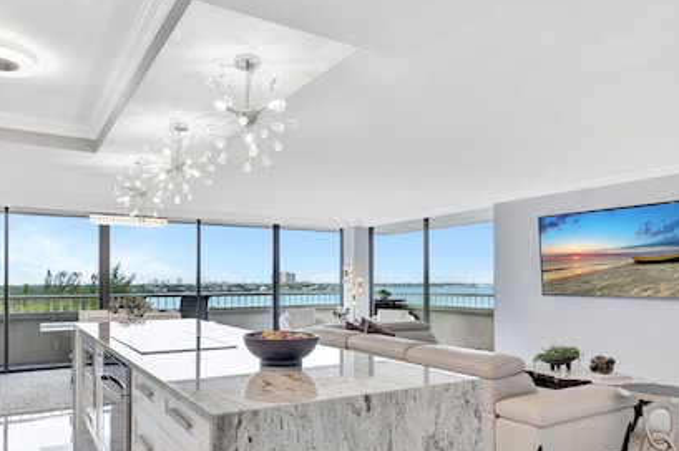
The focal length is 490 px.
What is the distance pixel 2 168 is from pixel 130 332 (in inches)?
94.5

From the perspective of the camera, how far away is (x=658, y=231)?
17.5ft

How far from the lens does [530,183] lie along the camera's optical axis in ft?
19.4

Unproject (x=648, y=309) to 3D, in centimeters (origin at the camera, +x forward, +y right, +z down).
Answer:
(540, 316, 89)

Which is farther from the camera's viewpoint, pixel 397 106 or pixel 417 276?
pixel 417 276

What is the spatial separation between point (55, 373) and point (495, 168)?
19.9 feet

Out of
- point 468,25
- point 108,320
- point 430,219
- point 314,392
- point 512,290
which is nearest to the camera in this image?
point 314,392

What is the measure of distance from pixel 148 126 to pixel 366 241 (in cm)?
679

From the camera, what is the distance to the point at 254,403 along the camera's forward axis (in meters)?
1.49

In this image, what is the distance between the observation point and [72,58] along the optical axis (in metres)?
2.71

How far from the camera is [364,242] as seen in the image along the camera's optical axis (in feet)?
32.2

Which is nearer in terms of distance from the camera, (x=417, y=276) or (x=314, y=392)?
(x=314, y=392)

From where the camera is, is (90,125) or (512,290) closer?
(90,125)

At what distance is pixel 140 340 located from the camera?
2.94 m

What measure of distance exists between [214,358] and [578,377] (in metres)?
3.22

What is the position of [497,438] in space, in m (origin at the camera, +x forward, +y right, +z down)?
(2.98, 0.94, 1.29)

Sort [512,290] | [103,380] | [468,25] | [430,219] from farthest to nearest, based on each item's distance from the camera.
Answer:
[430,219]
[512,290]
[103,380]
[468,25]

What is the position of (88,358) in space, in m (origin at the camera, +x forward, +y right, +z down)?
(3.51, -1.92, 1.02)

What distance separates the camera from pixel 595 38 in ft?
8.25

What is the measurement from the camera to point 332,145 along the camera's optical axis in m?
4.21

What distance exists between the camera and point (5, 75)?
2861 millimetres

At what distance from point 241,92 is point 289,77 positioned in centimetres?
33

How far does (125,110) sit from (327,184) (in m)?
3.12
